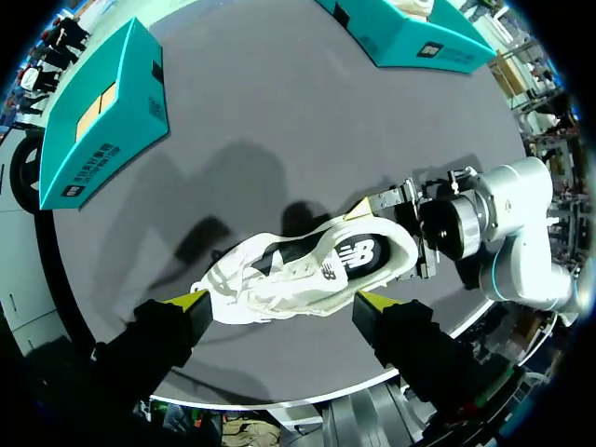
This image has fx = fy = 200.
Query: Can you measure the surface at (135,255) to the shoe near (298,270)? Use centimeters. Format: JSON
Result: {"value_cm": 32.0}
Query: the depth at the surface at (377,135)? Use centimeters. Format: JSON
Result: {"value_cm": 27.0}
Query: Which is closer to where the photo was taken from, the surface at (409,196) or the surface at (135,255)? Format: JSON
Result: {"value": "surface at (409,196)"}
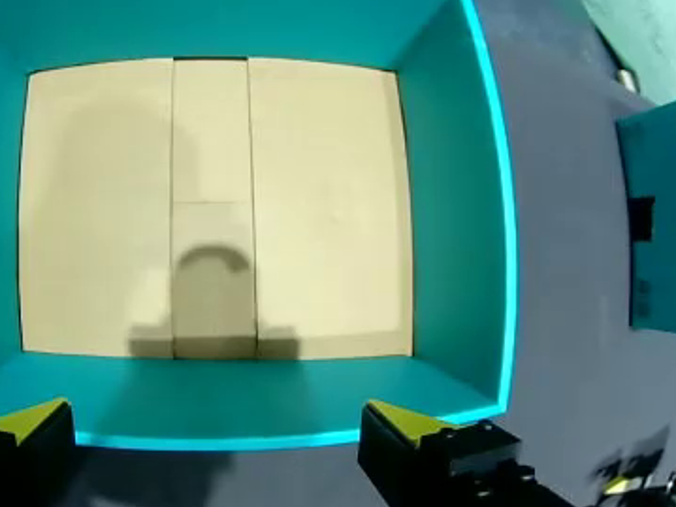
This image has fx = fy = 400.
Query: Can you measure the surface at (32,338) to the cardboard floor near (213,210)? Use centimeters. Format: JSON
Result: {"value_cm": 19.9}
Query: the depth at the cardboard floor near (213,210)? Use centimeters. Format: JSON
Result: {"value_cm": 31.4}
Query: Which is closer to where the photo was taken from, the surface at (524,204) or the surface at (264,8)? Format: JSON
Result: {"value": "surface at (264,8)"}
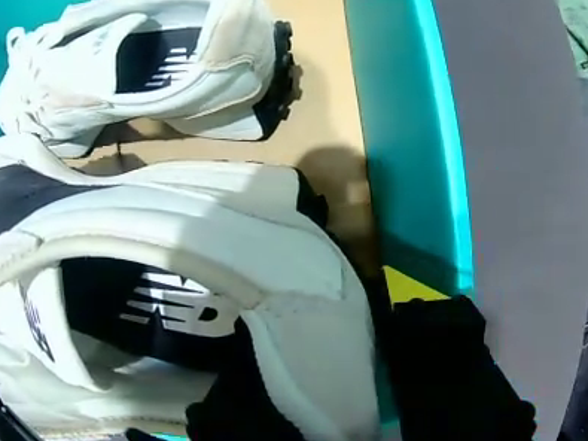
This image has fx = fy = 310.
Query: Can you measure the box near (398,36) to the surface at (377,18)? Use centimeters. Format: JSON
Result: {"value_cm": 3.4}
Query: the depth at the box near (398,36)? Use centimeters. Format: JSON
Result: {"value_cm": 12.3}
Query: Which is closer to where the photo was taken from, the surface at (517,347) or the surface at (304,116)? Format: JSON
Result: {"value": "surface at (304,116)"}
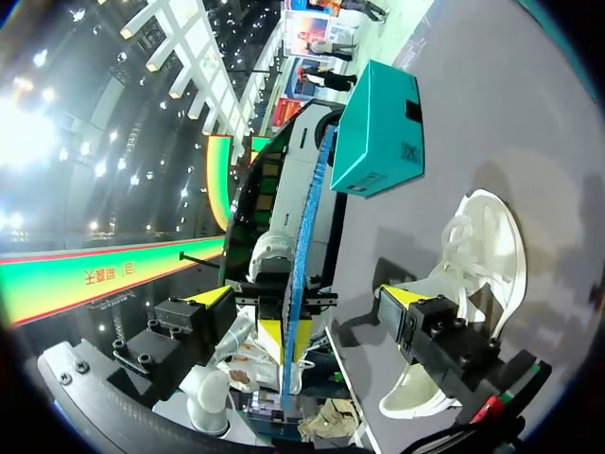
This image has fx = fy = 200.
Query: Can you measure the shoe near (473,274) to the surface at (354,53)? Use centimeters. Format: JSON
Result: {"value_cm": 581.6}
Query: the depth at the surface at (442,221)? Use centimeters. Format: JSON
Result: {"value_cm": 29.2}
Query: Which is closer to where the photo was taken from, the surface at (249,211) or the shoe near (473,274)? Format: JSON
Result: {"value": "shoe near (473,274)"}
